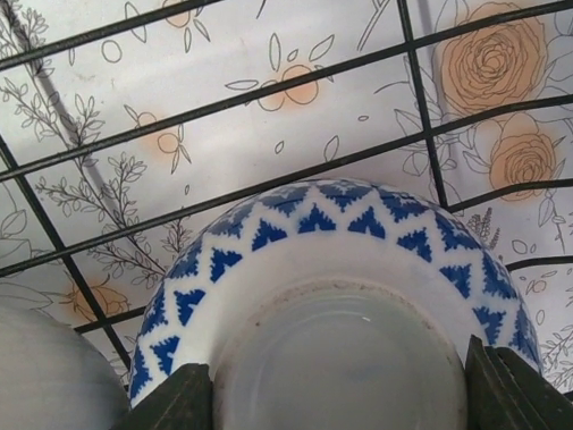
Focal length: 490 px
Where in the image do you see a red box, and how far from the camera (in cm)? Not in the image.
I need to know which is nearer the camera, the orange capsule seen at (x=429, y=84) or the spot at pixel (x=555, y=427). No orange capsule in view.
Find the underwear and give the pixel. No underwear in this image.
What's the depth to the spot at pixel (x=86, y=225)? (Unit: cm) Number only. 17.0
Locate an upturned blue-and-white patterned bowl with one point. (x=338, y=234)
